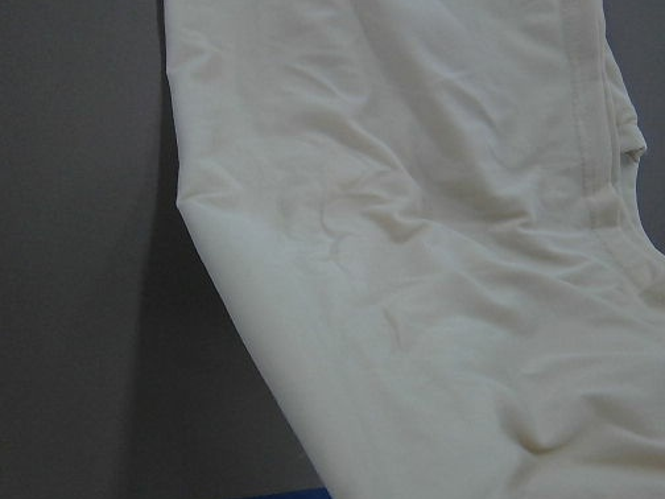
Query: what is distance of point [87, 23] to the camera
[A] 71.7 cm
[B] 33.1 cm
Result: B
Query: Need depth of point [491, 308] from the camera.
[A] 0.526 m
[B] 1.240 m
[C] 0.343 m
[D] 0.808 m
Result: C
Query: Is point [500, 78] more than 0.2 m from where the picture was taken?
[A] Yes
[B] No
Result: A
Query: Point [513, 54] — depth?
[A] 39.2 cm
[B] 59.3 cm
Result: A
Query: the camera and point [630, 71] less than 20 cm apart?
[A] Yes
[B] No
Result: B
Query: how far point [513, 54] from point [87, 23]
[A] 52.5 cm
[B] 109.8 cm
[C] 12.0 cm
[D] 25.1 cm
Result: D
